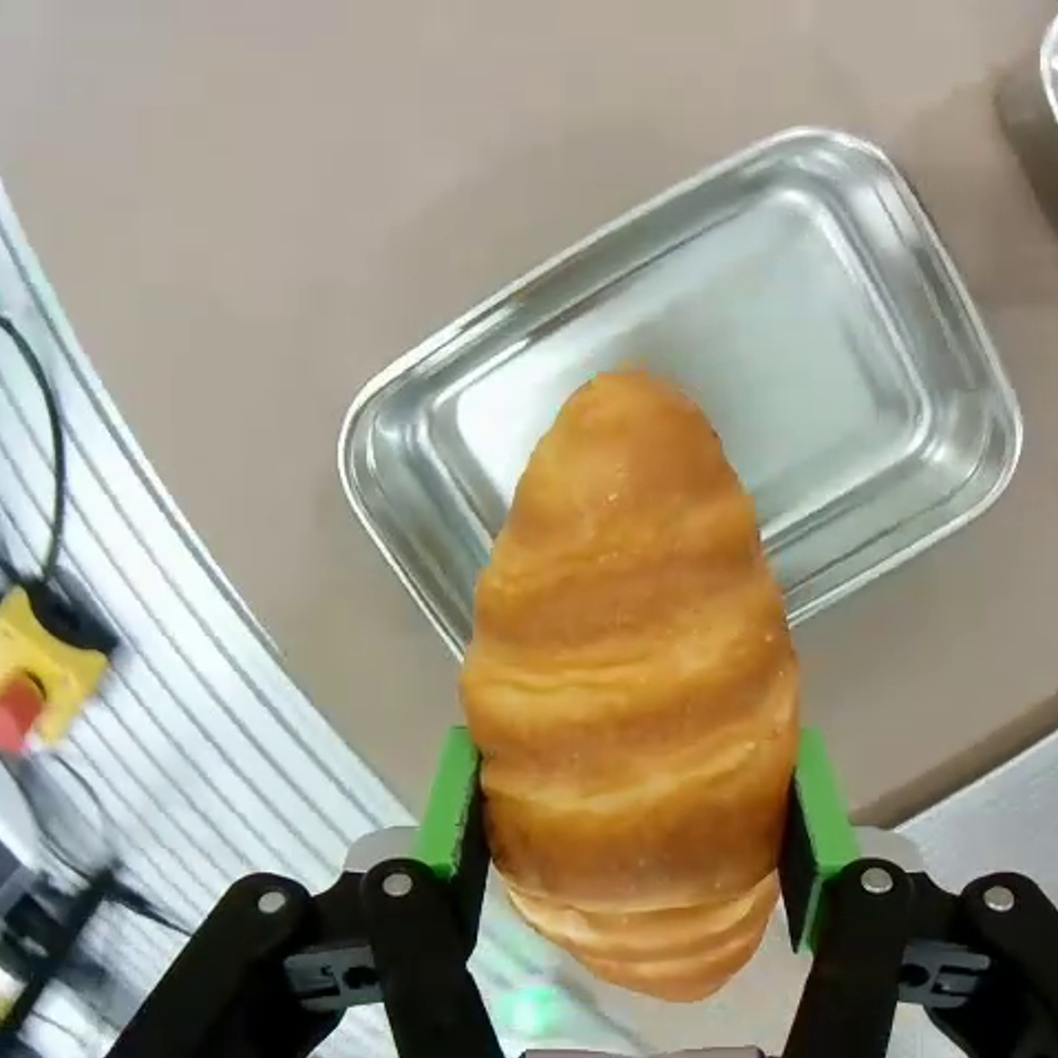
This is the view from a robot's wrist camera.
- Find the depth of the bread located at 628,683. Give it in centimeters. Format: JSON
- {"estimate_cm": 11.2}
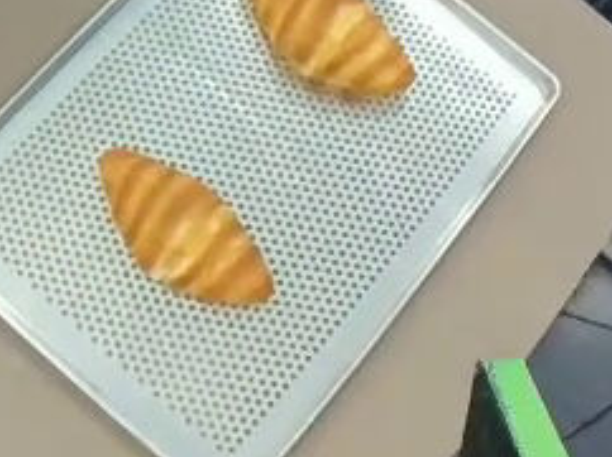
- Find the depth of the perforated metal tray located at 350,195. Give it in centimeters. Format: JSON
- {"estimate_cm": 65.4}
